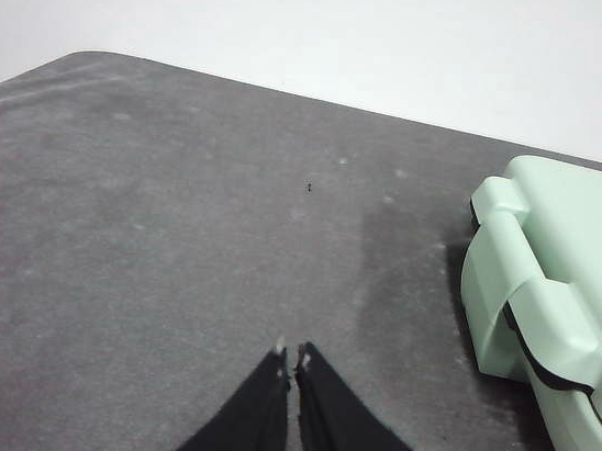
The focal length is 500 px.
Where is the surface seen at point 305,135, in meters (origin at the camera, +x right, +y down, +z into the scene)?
(0.006, -0.105, 0.586)

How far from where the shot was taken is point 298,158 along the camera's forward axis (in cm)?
52.5

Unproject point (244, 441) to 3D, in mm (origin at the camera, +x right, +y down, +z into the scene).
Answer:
(-9, 34, 78)

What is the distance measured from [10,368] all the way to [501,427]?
10.10 inches

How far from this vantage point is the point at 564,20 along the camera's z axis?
24.69 inches

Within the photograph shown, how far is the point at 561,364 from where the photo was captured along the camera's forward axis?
21.9 cm

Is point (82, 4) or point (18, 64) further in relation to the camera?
point (18, 64)

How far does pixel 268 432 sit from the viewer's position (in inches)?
3.41

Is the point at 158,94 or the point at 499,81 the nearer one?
the point at 158,94

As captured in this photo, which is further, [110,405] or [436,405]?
[436,405]

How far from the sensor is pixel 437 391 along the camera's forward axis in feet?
0.93

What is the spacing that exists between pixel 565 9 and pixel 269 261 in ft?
1.71

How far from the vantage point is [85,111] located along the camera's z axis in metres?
0.53

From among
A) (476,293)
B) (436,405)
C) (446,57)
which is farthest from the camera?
(446,57)

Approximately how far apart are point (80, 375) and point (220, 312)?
0.09 meters

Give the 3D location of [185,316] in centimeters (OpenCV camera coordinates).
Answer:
(-7.0, 5.5, 29.7)

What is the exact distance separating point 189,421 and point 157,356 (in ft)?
0.15

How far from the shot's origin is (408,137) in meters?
0.64

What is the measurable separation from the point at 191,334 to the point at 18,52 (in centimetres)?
64.0

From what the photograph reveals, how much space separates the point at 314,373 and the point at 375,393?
0.615 feet

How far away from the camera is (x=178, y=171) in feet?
1.49

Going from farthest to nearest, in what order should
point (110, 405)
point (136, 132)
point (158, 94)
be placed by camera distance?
point (158, 94) → point (136, 132) → point (110, 405)

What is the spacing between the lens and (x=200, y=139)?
52.2 centimetres
